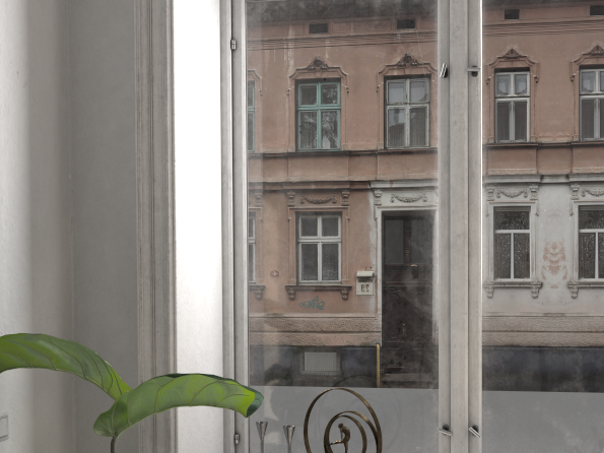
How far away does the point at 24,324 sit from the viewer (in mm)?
2773

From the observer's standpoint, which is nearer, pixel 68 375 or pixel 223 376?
pixel 68 375

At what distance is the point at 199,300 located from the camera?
10.4 ft

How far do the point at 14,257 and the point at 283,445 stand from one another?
1.25 metres

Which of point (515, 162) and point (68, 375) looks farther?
point (515, 162)

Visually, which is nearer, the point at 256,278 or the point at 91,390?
the point at 91,390

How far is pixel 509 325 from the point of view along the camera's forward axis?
10.5 ft

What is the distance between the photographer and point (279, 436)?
339cm

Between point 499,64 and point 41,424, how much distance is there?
198cm

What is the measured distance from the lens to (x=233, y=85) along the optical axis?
3.46 meters

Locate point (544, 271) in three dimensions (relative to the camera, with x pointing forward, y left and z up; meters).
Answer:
(3.18, -0.87, -0.16)

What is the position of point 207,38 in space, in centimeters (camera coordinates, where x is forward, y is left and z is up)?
(331, 33, 67)

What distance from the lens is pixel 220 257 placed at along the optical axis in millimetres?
3405

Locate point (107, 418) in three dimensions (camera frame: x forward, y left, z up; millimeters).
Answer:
(2476, 530, -525)

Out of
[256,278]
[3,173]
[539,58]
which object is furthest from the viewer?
[256,278]

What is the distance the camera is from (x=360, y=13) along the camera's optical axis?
3.38 metres

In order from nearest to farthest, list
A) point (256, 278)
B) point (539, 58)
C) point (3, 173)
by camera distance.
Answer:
1. point (3, 173)
2. point (539, 58)
3. point (256, 278)

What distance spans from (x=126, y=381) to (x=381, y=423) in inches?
37.3

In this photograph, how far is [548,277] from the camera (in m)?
3.18

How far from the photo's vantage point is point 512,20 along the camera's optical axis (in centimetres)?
324

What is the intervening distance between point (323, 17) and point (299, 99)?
1.02 feet

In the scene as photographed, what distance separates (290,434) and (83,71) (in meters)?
1.42

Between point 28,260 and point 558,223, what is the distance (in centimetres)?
179
